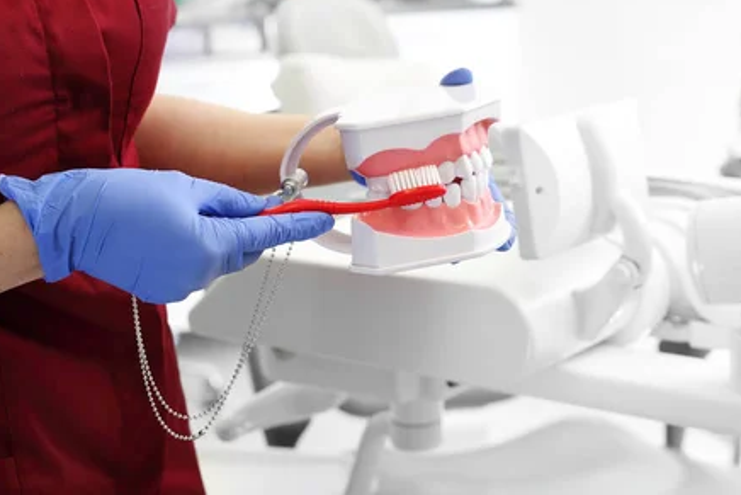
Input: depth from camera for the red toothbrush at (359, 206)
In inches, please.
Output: 43.5 inches
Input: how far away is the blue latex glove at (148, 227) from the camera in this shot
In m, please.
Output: 1.033 meters
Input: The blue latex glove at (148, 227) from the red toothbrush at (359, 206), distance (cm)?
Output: 13.4 centimeters
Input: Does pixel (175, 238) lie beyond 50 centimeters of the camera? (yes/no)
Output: Yes
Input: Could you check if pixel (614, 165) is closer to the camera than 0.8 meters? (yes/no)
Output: No
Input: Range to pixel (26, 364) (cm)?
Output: 113.3 centimeters
